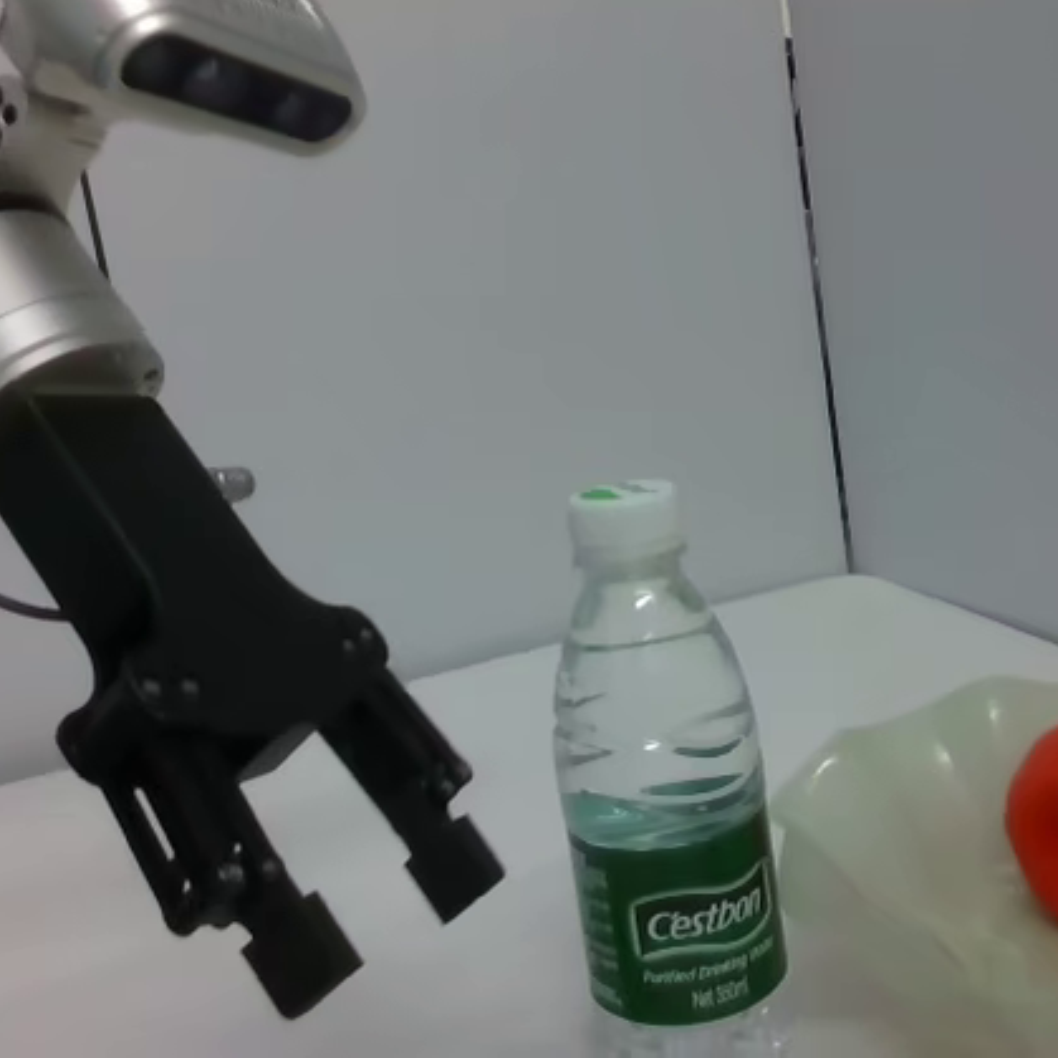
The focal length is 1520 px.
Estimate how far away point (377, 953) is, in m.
0.568
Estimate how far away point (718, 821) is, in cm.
42.8
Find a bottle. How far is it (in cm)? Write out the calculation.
Location: (660, 781)
Endpoints: (560, 789), (762, 760)
Size in pixels = √((762 − 560)² + (789 − 760)²) = 204 px
True size ≈ 5.9 cm
Depth = focal length × true size / size in pixels = 1520 × 5.9 / 204 = 44.0 cm
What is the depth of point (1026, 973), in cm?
48.9
